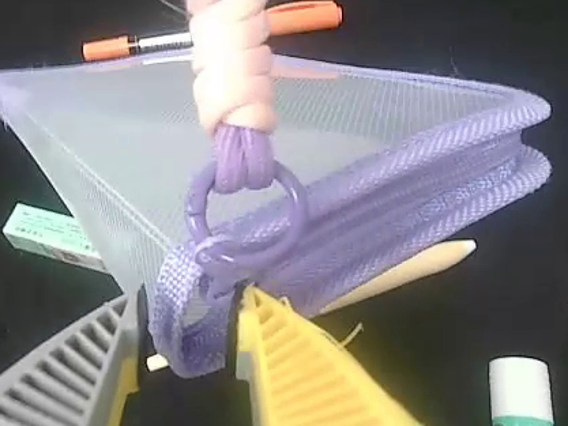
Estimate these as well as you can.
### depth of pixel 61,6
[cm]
37.5 centimetres

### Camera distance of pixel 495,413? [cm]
23.1 centimetres

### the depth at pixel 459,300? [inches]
10.8 inches

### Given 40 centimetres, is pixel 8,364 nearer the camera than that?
yes

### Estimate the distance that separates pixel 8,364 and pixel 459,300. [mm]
198 millimetres

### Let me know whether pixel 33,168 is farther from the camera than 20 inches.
no

